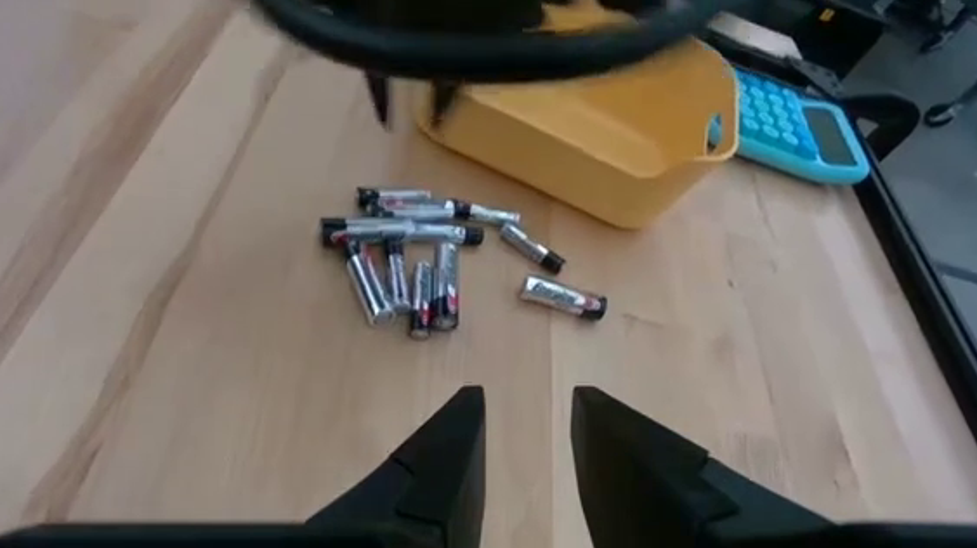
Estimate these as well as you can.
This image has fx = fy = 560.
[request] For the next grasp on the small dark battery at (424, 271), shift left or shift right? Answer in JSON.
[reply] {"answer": "left"}
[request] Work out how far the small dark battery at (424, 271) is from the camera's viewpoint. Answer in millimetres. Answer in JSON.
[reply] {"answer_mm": 302}
